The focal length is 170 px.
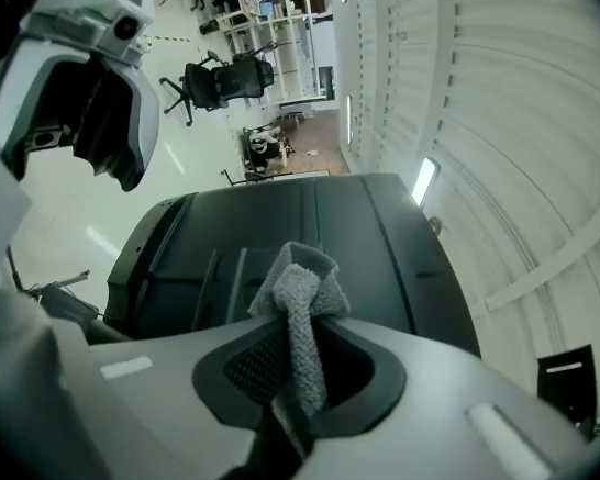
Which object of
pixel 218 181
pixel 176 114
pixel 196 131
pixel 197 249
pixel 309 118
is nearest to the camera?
pixel 197 249

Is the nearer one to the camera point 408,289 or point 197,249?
point 408,289

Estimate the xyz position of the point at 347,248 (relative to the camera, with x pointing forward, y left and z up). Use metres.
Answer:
(0.256, -0.075, -0.014)

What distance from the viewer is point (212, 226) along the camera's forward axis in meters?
0.33

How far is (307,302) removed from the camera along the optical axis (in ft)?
0.32

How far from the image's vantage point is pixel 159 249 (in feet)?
1.02

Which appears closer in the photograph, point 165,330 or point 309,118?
point 165,330

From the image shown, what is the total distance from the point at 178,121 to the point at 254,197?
2.16 m

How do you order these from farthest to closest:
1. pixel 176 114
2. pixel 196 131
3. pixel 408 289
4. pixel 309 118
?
1. pixel 309 118
2. pixel 196 131
3. pixel 176 114
4. pixel 408 289

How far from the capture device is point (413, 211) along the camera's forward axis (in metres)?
0.30

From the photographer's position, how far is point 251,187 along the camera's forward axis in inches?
15.88

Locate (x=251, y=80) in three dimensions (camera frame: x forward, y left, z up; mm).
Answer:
(1429, 595, 1860)

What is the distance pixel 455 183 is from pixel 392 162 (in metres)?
1.49

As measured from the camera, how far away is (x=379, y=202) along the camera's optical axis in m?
0.31

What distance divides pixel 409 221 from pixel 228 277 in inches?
12.49

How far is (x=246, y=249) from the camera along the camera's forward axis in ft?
0.56

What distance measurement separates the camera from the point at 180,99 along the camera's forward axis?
1.29m

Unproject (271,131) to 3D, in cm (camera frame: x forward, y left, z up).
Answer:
(338.9, 66.9, 252.3)

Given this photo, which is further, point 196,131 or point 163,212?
point 196,131

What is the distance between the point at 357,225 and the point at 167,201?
1.645 ft

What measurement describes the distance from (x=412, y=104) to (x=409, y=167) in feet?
2.91

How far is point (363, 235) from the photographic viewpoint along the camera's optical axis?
0.27 meters

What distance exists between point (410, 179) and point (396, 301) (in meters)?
2.47
